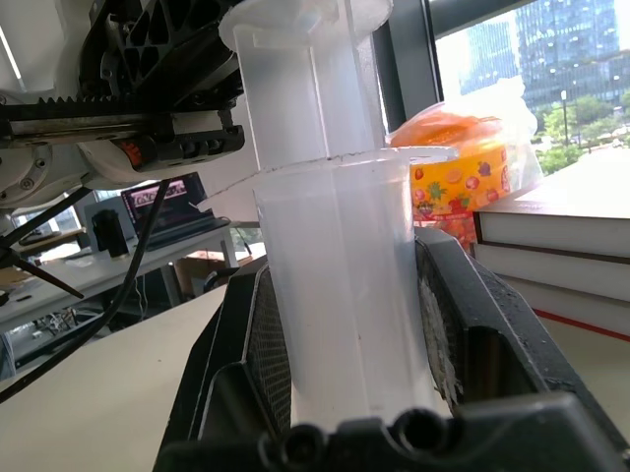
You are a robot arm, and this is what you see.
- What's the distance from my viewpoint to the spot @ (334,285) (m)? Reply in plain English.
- I'd say 0.079 meters.
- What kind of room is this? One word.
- Office
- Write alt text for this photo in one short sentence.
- A black robot gripper holds a translucent plastic tube-like object near a window, with books and an orange package behind it.
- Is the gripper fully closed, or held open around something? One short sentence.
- It's held partly open around a translucent plastic object.
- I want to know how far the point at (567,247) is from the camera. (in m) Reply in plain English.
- About 0.301 meters from the camera.
